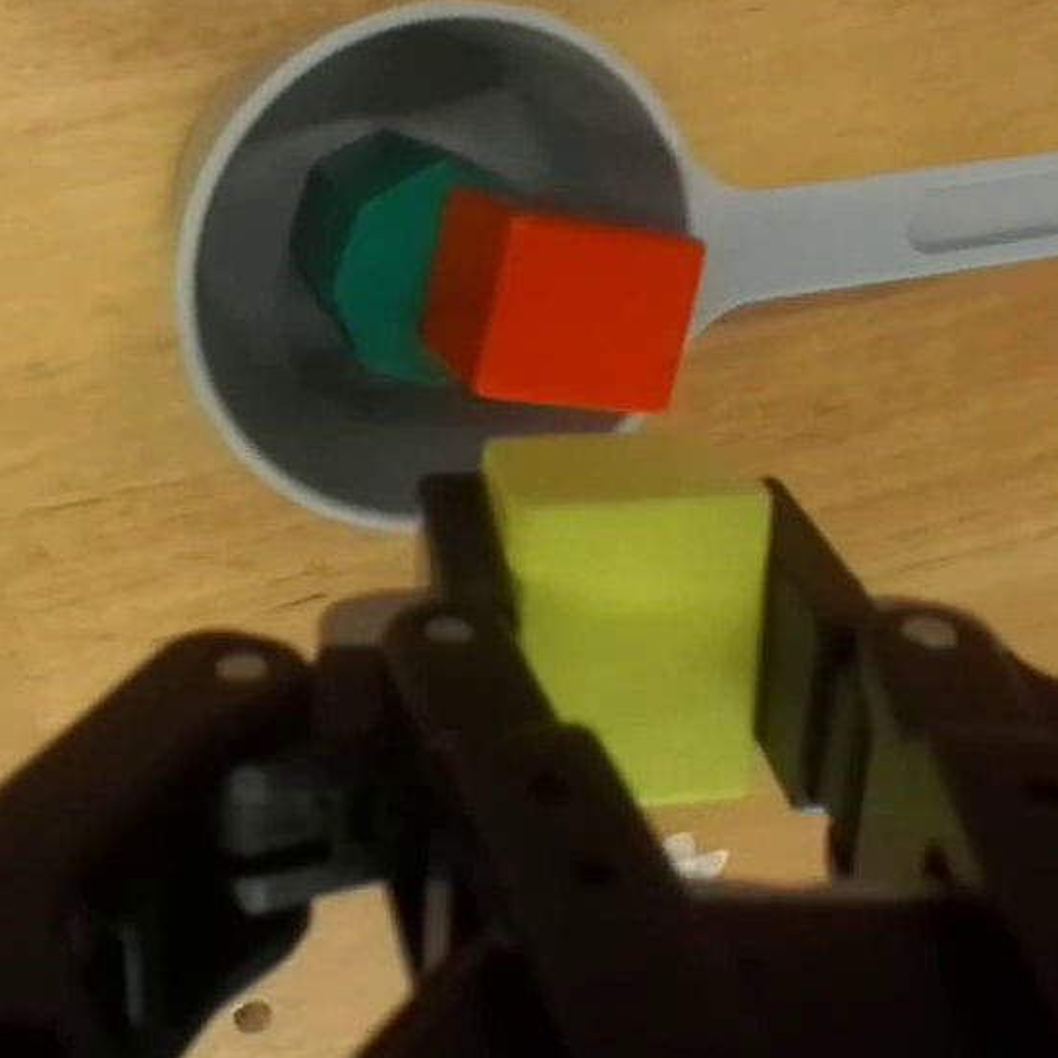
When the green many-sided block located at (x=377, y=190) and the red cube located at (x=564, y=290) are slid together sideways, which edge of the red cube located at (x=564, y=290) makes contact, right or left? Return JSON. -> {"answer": "left"}
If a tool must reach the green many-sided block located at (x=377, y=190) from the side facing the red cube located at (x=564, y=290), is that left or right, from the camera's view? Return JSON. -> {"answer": "right"}
